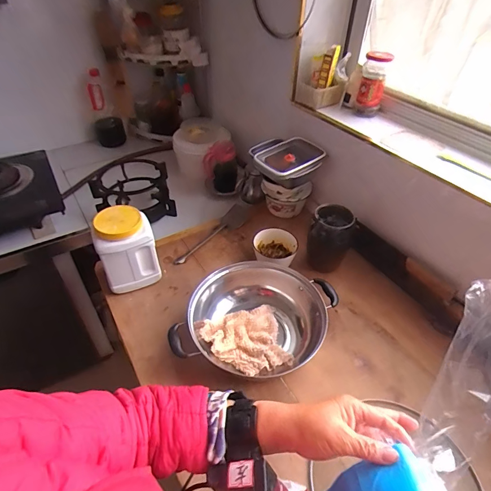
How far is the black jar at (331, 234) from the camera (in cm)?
85.2
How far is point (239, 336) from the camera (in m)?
0.688
